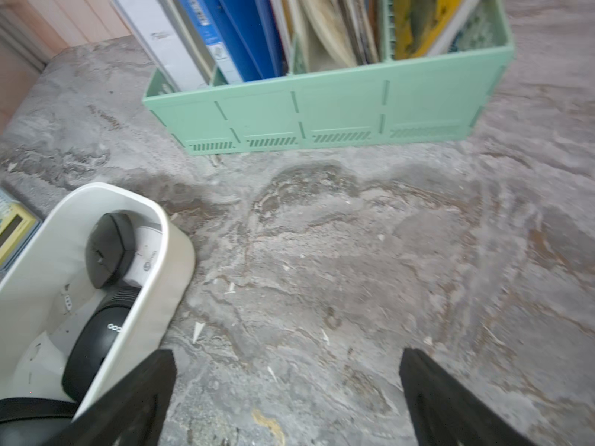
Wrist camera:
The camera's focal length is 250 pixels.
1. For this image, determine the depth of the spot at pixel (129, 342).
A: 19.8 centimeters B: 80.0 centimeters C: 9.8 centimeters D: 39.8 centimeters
A
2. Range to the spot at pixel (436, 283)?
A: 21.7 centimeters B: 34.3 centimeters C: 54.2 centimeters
A
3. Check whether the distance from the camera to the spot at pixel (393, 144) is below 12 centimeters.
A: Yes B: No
B
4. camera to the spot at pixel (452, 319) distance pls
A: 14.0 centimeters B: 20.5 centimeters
B
